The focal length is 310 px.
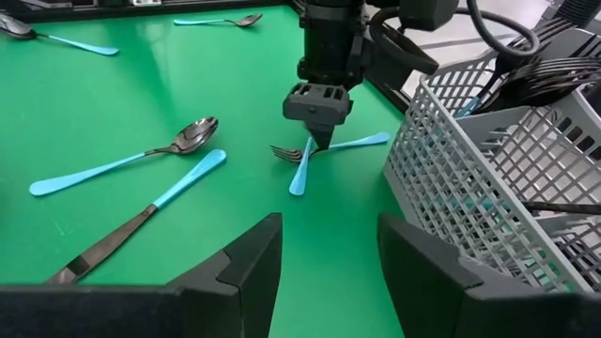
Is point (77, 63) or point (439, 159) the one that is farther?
point (77, 63)

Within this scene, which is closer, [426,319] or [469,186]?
[426,319]

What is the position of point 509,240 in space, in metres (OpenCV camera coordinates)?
(0.144, 0.049, 0.210)

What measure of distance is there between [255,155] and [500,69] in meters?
0.275

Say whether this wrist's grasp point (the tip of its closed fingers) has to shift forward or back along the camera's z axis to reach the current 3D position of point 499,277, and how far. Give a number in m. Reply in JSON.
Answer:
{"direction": "back", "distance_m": 0.046}

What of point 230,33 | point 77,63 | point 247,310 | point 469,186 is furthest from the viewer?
point 230,33

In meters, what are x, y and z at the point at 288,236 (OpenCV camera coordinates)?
(-0.014, 0.067, 0.313)

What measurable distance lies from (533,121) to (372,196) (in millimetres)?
172

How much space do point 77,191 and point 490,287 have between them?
37.5cm

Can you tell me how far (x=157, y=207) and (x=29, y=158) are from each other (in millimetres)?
165

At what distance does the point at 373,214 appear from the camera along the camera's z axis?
0.344 metres

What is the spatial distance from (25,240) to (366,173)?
357 mm

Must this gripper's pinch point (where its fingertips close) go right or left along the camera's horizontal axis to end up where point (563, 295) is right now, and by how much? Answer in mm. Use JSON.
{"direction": "right", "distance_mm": 24}

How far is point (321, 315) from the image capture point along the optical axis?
0.265m

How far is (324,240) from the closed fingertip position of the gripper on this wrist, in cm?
21.3

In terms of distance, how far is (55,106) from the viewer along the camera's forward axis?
39.5cm

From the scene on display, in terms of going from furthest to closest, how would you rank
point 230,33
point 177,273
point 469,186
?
point 230,33, point 177,273, point 469,186

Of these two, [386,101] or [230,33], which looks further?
[230,33]

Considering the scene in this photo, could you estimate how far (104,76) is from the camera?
0.450m

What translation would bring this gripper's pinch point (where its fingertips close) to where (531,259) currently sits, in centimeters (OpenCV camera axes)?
(14.3, 4.1, 9.2)

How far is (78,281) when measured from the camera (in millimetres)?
259

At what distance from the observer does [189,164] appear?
1.177ft

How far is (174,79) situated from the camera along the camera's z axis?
467mm

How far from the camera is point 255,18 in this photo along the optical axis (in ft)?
2.043

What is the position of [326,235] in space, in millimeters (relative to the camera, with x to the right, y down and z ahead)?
(25, 68, 319)

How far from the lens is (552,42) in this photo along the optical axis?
9.88 inches
